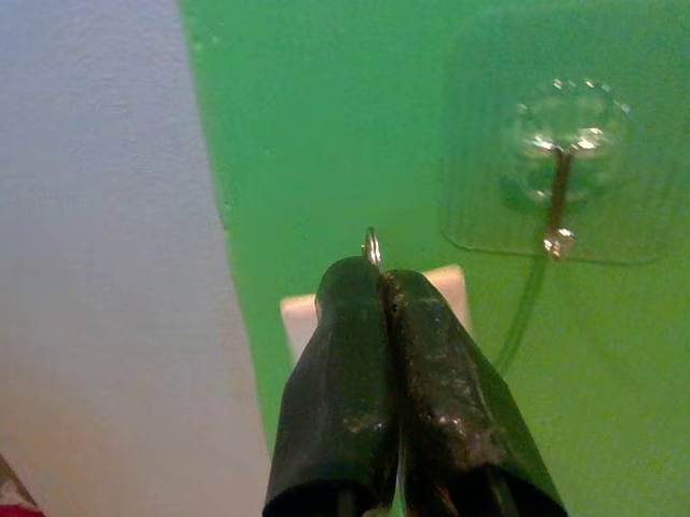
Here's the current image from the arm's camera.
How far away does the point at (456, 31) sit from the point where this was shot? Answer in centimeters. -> 10 cm.
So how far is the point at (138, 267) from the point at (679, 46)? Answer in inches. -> 8 in.
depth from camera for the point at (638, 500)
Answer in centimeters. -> 14 cm.
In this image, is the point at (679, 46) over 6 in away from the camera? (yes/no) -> No.
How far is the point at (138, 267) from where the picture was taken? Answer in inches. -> 8 in.
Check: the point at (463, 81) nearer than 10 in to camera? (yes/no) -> Yes.
